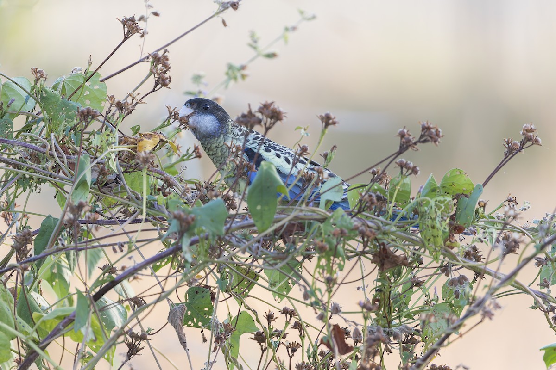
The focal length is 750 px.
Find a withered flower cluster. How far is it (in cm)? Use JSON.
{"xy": [161, 69], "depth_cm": 68.2}
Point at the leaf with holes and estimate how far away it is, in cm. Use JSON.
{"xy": [83, 91], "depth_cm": 69.8}
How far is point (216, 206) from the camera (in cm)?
52.6
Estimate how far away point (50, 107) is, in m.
0.654
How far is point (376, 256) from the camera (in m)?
0.588
